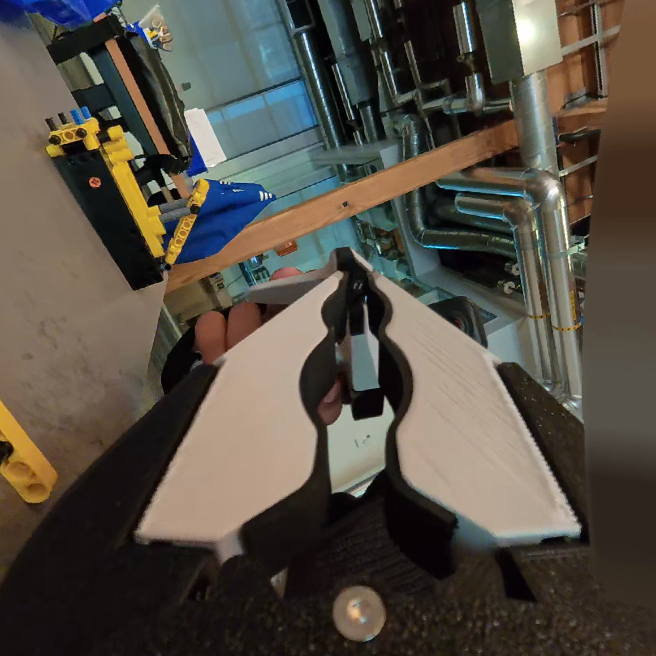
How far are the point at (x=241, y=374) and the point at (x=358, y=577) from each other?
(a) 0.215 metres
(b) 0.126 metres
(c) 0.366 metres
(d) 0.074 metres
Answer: a
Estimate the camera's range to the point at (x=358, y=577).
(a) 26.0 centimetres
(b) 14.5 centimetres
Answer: a
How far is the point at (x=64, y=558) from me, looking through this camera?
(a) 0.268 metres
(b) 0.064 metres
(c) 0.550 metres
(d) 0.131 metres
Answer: b
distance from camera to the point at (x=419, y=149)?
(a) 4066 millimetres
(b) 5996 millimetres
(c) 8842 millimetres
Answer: a
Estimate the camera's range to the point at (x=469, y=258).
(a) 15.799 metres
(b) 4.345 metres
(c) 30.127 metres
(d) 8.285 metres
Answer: b
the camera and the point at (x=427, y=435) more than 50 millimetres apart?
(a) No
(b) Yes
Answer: b
